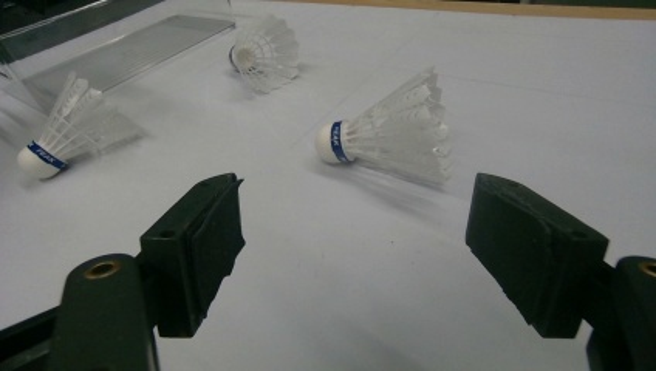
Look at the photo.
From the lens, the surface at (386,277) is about 16cm away.
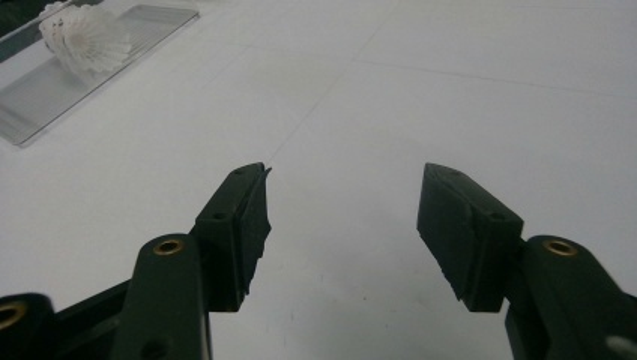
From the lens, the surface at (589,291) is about 6cm away.
